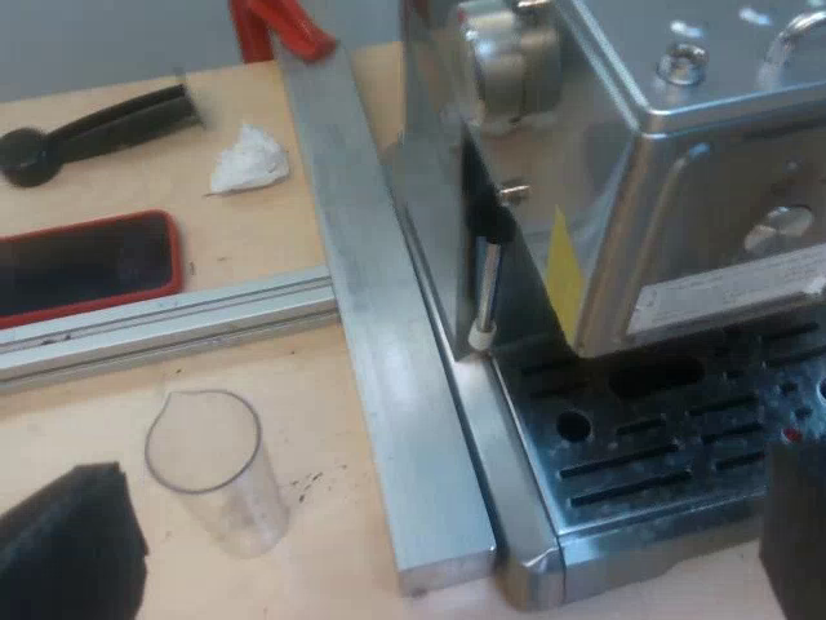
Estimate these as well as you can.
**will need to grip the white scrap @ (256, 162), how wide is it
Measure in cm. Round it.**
5 cm

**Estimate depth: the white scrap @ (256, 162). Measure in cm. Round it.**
59 cm

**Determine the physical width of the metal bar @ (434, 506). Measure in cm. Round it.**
5 cm

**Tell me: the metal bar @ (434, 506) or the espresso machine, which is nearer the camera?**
the espresso machine

